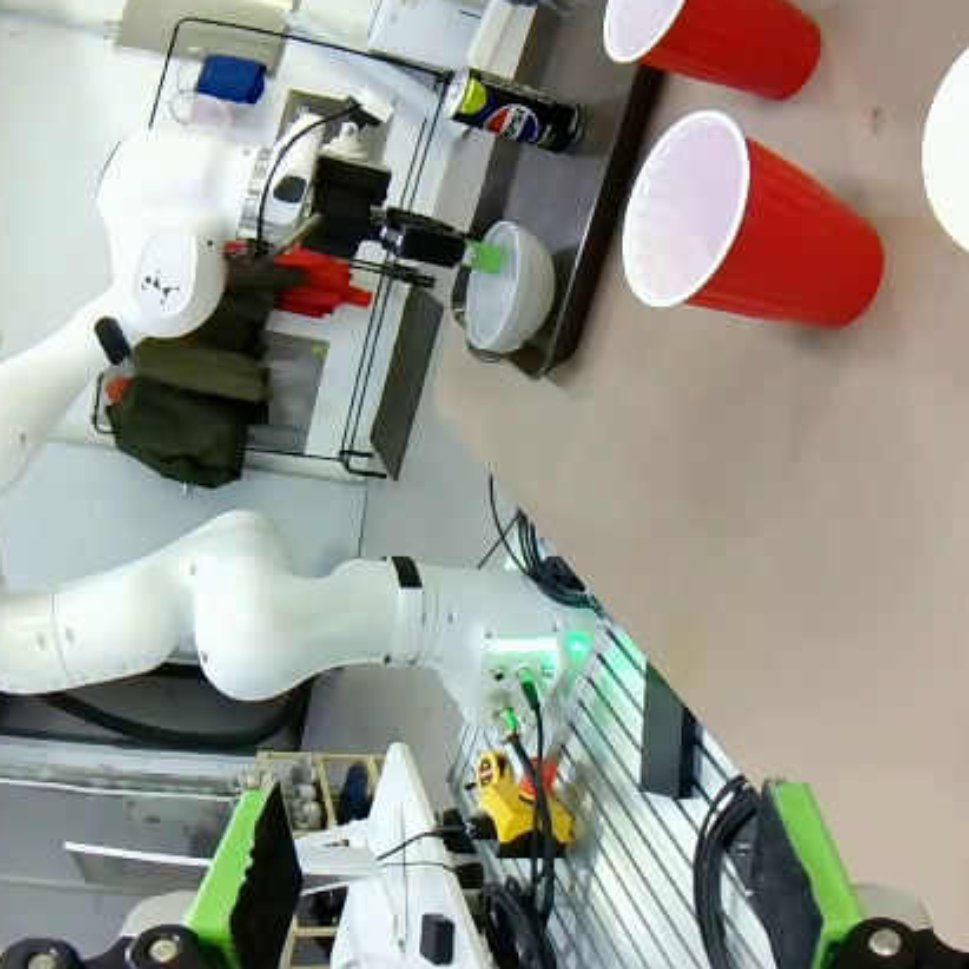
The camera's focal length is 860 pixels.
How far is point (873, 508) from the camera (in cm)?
38.6
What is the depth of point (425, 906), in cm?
105.4
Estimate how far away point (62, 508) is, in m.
3.74
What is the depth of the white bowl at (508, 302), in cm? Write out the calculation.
True size ≈ 10.4 cm
Edges: (491, 350), (530, 234)
Size in pixels = √((530 − 491)² + (350 − 234)²) = 122 px
Depth = focal length × true size ÷ size in pixels = 860 × 10.4 ÷ 122 = 73.3 cm
